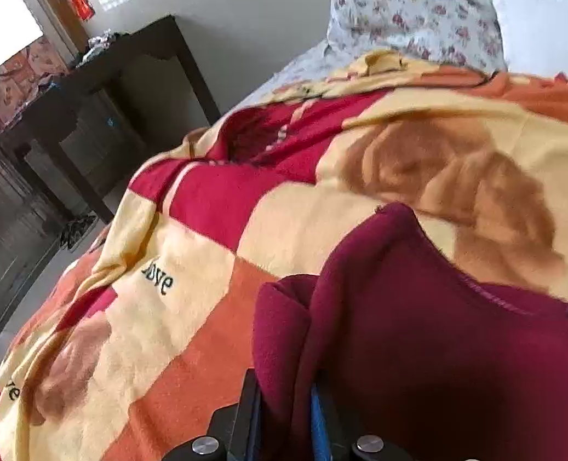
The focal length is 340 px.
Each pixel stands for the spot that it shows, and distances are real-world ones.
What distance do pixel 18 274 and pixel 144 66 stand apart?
1512mm

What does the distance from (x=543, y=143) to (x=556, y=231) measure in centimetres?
7.7

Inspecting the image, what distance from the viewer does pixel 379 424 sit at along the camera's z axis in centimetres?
10.4

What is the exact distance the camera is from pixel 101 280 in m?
0.33

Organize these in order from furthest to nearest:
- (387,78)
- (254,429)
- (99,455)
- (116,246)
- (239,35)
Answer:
(239,35)
(387,78)
(116,246)
(99,455)
(254,429)

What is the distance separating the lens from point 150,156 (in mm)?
2325

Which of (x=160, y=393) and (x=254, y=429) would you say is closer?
(x=254, y=429)

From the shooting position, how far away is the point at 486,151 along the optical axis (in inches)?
9.23

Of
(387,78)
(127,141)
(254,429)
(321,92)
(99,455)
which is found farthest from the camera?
(127,141)

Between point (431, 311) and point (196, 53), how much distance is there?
5.683 ft

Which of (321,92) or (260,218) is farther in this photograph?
(321,92)

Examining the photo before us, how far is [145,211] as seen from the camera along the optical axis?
343 millimetres

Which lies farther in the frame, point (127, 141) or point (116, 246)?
point (127, 141)

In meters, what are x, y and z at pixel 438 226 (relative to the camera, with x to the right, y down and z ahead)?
(0.095, -0.005, 0.194)

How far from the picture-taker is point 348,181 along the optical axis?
0.27m

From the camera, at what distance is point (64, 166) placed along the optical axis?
3.797 feet

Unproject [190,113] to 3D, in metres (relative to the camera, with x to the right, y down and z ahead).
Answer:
(-0.528, -0.693, 1.832)

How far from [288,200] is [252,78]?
1409mm

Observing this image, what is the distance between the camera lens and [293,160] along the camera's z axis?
0.33m

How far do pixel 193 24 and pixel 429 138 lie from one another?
152.3 centimetres

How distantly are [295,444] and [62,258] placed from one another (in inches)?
85.24

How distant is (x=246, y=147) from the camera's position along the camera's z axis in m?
0.42

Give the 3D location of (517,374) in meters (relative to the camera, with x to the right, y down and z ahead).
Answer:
(0.090, 0.049, 0.097)
